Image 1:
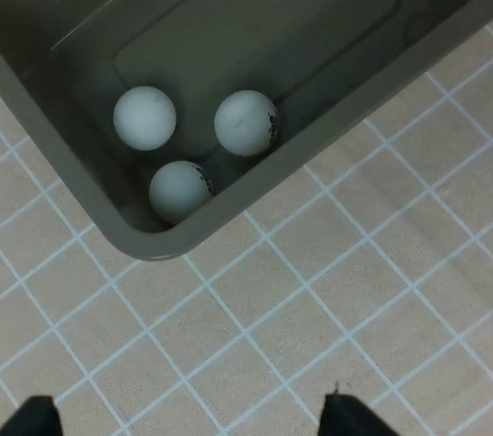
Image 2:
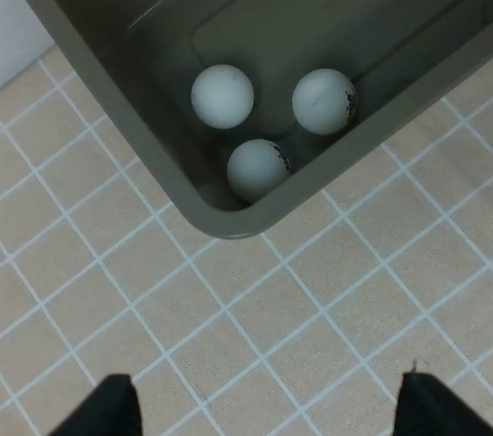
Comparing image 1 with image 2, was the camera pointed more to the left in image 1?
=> no
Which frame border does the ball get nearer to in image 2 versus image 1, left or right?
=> right
